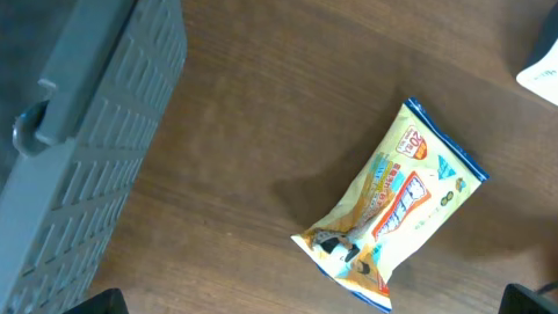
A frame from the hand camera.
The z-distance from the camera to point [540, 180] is 44.4 centimeters.
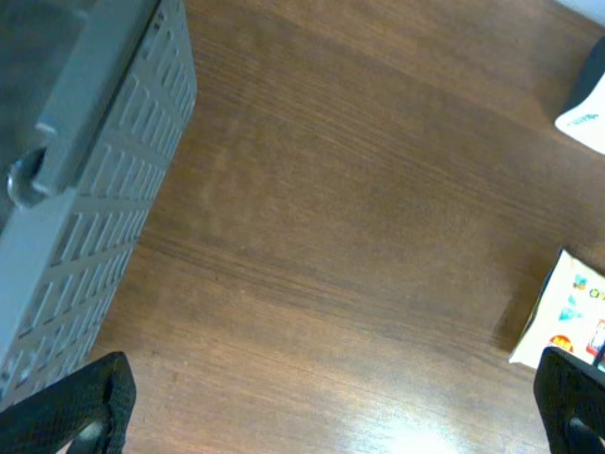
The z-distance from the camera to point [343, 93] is 43.2 centimeters.
